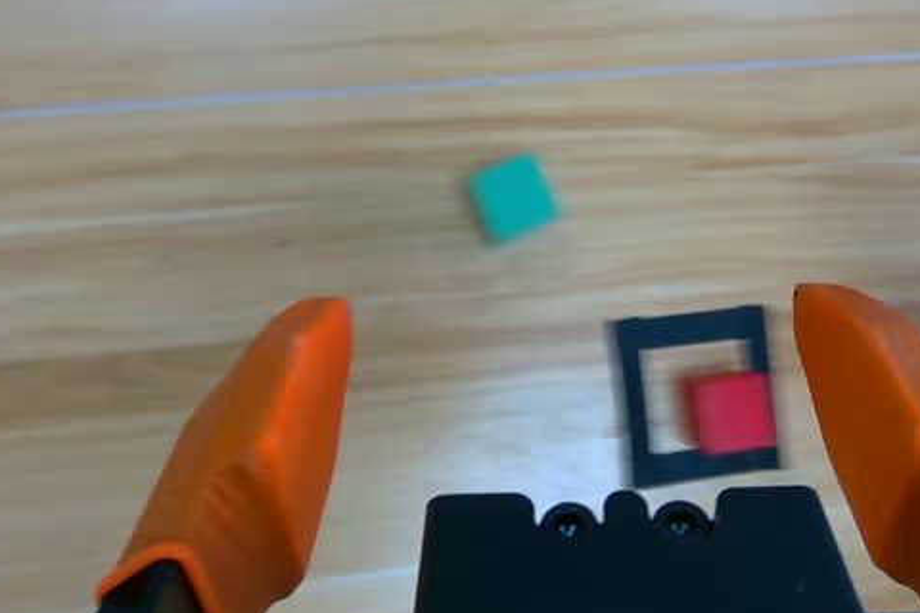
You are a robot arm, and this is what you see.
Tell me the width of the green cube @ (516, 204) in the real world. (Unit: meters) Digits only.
0.041

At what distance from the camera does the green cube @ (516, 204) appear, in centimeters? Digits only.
41.9

